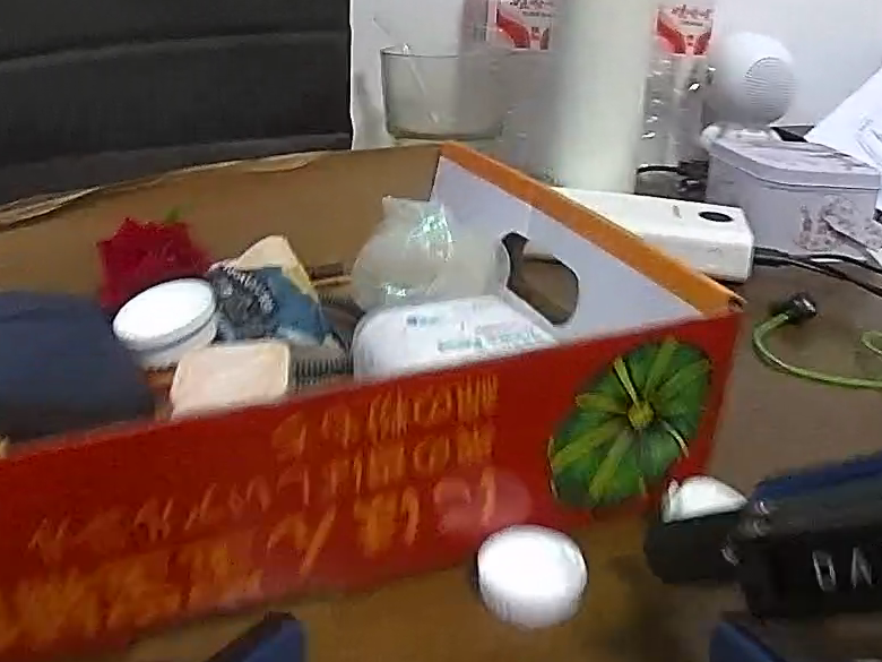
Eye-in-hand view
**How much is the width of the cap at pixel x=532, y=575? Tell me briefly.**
Edge to edge, the cap at pixel x=532, y=575 spans 31 millimetres.

